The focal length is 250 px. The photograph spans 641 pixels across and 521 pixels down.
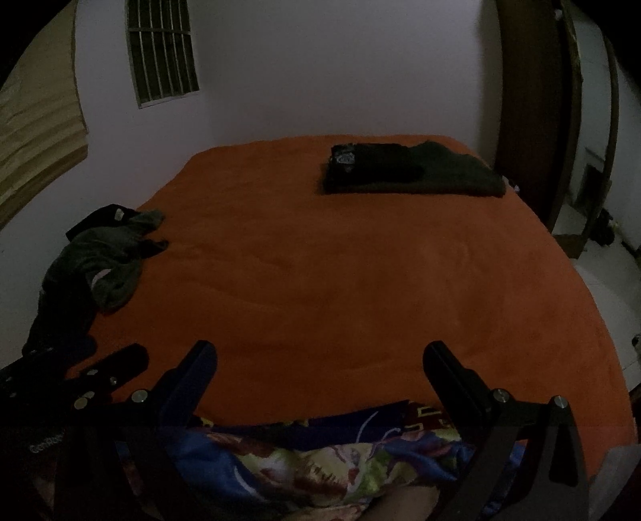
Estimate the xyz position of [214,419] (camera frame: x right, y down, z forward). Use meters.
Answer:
(-0.136, 0.190, 0.259)

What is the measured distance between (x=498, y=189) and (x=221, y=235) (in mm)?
771

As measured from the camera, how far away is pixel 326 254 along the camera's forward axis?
46.5cm

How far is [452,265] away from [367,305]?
18.7 cm

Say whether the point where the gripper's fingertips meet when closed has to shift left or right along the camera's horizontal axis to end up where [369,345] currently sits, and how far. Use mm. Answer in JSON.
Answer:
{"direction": "right", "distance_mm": 67}

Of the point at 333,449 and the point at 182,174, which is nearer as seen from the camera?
the point at 333,449

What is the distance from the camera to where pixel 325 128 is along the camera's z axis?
1.204 metres

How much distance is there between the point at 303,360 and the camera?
0.314 meters

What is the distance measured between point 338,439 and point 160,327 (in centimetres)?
35.3

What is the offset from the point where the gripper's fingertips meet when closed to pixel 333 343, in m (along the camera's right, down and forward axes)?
(0.018, 0.060, 0.199)

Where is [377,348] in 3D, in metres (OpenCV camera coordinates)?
(0.078, 0.102, 0.313)

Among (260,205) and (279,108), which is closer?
(260,205)

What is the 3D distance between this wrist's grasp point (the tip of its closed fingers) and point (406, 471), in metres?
0.163

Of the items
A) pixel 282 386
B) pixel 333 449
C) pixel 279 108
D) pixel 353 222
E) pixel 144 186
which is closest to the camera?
pixel 333 449

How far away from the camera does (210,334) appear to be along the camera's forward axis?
358 mm

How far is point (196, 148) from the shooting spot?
1.157 meters

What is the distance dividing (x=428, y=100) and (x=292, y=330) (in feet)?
4.492

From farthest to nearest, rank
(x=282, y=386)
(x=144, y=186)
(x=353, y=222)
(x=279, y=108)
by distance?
(x=279, y=108)
(x=144, y=186)
(x=353, y=222)
(x=282, y=386)

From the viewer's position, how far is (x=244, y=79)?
1.048m

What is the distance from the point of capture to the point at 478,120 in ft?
3.319

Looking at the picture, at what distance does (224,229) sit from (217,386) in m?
0.401

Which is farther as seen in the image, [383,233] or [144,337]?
[383,233]

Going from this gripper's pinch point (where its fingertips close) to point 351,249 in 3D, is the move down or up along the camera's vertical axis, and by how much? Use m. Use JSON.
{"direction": "up", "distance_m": 0.081}

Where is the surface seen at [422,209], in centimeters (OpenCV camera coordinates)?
(24.7, -14.9, 54.0)

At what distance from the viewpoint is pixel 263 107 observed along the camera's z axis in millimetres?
1155

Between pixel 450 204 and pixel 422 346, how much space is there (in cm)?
41.0

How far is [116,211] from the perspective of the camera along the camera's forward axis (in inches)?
20.86
